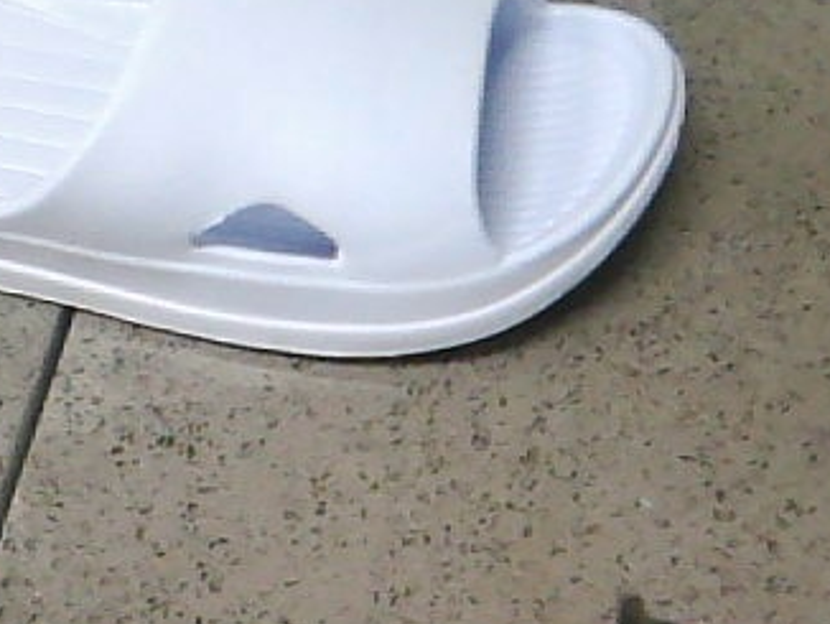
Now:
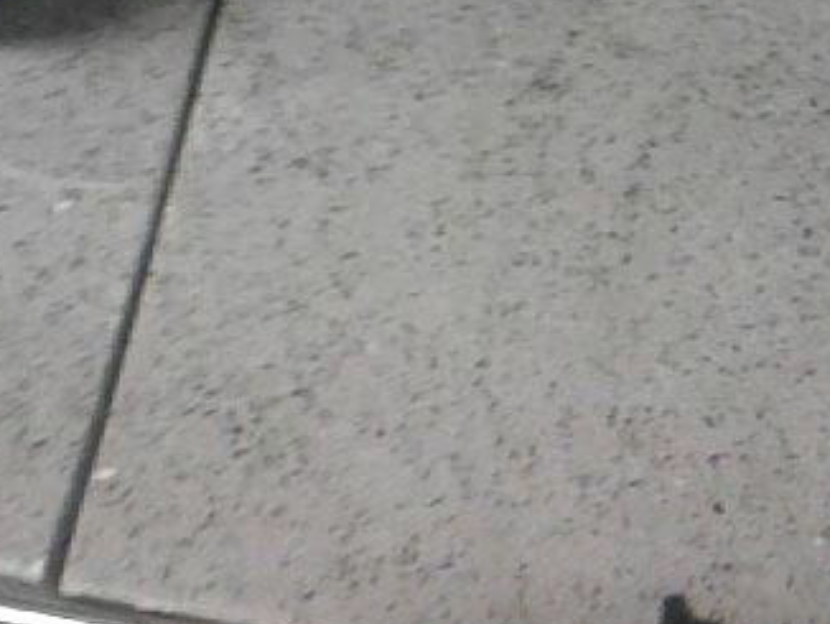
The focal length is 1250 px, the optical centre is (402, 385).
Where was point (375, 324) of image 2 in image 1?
[247, 621]
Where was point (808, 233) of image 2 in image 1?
[721, 495]
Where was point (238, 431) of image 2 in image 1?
out of view
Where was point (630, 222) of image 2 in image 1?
[528, 491]
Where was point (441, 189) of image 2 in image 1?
[320, 464]
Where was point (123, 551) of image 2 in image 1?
out of view
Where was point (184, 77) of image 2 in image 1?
[44, 356]
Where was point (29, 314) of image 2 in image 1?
out of view
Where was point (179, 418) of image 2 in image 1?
out of view
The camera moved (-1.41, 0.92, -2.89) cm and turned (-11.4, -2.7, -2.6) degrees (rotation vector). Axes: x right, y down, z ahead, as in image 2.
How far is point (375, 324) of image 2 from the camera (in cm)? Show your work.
Same point in image 1: (247, 621)
Lens distortion: small
With the camera's turn undone = (247, 621) rotated by (11.4, 2.7, 2.6) degrees = (304, 363)
Shift in x = 304 - 375 = -71 px
Pixels from centre = 304 - 402 = -98 px
Depth = (focal length · move right - pixels from centre · move ahead) / shift = (1250 · (-1.41) - (-98) · (-2.89)) / (-71) = (-1762.5 - 283.22) / (-71) = -2045.72 / (-71) = 28.8 cm
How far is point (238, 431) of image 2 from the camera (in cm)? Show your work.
Same point in image 1: out of view, so can't triangulate
Estimated depth ≈ 28.0 cm
